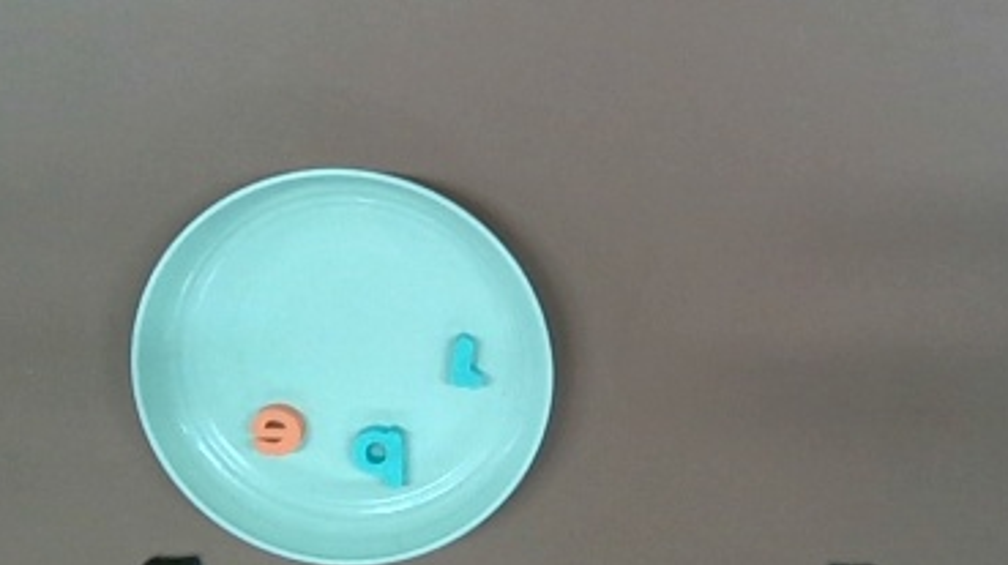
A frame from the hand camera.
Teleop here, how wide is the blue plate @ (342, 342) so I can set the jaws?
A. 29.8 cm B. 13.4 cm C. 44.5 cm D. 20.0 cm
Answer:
D. 20.0 cm
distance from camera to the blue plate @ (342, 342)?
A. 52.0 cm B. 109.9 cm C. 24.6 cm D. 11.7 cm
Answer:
A. 52.0 cm
